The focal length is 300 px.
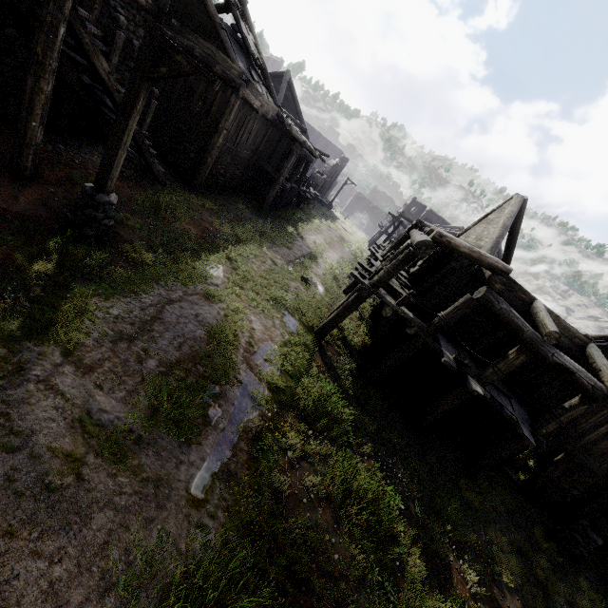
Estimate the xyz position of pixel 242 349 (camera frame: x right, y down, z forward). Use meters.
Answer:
(-1.54, 1.13, 7.64)

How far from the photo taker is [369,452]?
8250mm

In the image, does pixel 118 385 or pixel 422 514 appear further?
pixel 422 514

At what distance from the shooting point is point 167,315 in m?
6.88

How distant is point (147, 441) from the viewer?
450cm

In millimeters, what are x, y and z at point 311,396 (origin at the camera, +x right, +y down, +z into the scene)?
(194, 2528, 8297)

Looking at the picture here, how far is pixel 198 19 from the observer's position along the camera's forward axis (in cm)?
1299

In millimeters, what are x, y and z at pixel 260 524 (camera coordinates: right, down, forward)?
(-668, 3414, 4699)

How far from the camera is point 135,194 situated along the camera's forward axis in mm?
10938

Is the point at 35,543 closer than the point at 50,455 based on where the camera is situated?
Yes

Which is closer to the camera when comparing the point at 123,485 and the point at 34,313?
the point at 123,485

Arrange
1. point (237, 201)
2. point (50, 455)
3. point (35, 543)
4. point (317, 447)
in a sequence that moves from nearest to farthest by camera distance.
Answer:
point (35, 543)
point (50, 455)
point (317, 447)
point (237, 201)

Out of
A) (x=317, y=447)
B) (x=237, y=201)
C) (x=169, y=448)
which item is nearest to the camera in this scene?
(x=169, y=448)

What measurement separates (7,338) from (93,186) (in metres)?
4.10

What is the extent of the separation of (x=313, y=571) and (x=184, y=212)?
39.8 ft

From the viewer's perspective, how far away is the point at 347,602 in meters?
4.63

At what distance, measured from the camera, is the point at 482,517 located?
905 cm

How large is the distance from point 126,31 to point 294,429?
1323 cm

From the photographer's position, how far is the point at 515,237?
1518cm

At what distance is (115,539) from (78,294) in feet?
13.9

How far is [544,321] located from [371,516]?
7.91 metres

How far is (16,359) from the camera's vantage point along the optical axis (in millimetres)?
4262

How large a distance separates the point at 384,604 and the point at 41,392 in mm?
6276
